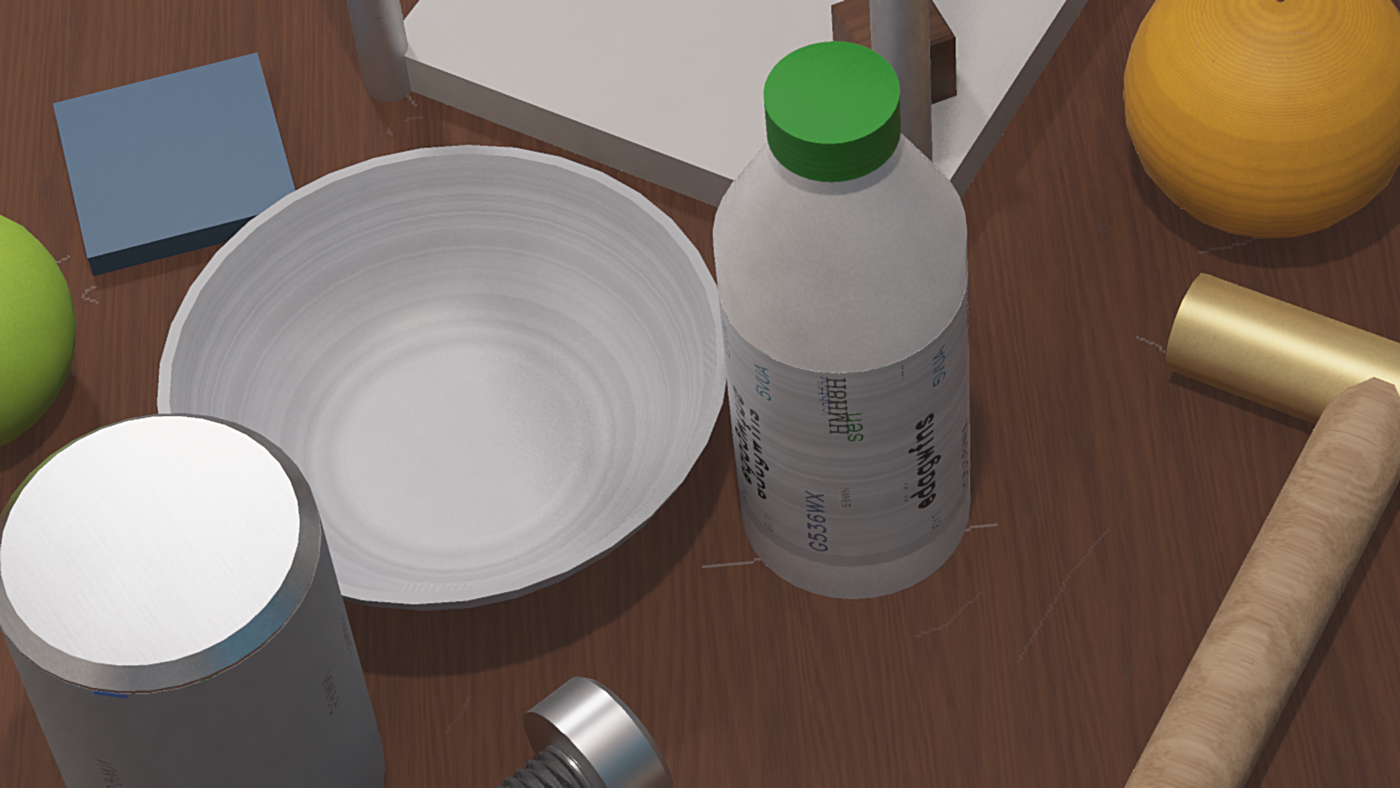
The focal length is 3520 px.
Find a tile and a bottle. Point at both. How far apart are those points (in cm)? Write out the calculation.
Tile: pixel (172, 162), depth ~ 97.3 cm
Bottle: pixel (845, 334), depth ~ 79.4 cm
Offset in the image plane ~ 18.6 cm
Depth offset = 97.3 - 79.4 = 17.9 cm
Distance = sqrt(offset in the image plane**2 + depth offset**2) = sqrt(18.6**2 + 17.9**2) = 25.8 cm
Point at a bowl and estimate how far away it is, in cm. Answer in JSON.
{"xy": [461, 365], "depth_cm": 92.9}
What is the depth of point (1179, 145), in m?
0.90
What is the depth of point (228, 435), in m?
0.79
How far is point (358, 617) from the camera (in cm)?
88.8
